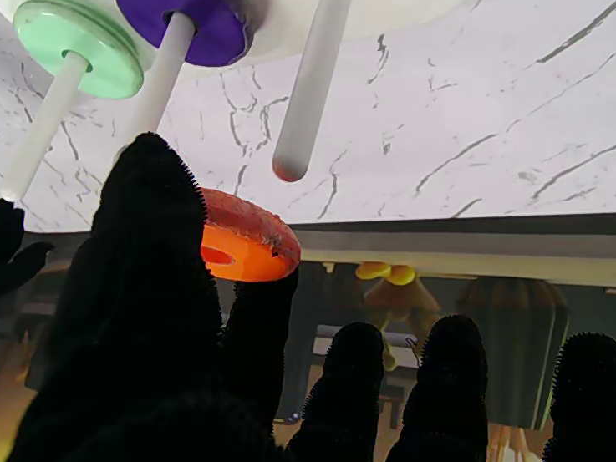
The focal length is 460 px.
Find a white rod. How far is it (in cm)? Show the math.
Pixel: (61, 95)
Edge pixels: (8, 200), (81, 56)
Size in pixels = √((81 − 8)² + (200 − 56)²) = 161 px
Real size ≈ 7.5 cm
Depth = focal length × real size / size in pixels = 460 × 7.5 / 161 = 21.4 cm
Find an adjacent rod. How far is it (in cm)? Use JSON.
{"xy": [169, 60], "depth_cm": 17.2}
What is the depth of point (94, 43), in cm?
20.4
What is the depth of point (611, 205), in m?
0.330
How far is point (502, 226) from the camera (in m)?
0.628
